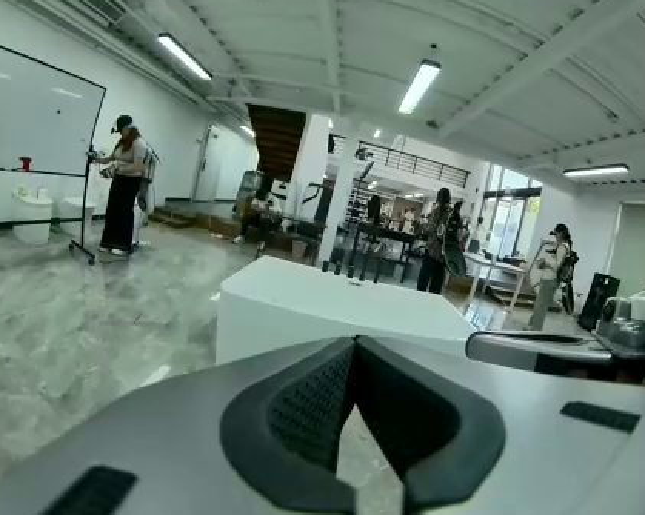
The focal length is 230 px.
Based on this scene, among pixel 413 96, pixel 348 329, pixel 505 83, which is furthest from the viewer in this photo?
pixel 413 96

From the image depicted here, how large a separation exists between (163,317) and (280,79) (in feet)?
12.22

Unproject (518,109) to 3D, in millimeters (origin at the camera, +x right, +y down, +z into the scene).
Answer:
(2699, -2024, 2167)

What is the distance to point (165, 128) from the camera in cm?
380.9

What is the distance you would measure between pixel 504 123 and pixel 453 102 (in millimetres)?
1002

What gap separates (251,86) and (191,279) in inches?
144.67

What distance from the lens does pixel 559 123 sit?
1.96 meters

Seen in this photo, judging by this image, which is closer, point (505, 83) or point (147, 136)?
point (505, 83)

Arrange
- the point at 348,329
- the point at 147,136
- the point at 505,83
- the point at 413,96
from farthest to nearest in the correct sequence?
the point at 147,136, the point at 413,96, the point at 505,83, the point at 348,329

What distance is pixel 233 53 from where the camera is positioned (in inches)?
104.64

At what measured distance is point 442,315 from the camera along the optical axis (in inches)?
56.65

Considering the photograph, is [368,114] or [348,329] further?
[368,114]

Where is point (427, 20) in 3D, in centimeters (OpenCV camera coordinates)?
(90.8, -219.1, 136.5)

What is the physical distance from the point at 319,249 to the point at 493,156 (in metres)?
4.04

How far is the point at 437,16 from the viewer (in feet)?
4.13

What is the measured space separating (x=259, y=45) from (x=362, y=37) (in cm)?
147.1

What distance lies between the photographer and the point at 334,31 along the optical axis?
178.7 centimetres

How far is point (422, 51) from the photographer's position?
5.975ft

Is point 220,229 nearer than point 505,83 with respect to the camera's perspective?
No

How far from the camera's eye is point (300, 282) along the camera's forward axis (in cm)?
158.2

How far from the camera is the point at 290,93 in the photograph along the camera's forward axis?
12.579ft

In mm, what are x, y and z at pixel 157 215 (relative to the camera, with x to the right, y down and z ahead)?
(-3330, -744, 4242)

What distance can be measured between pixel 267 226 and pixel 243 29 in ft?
10.38
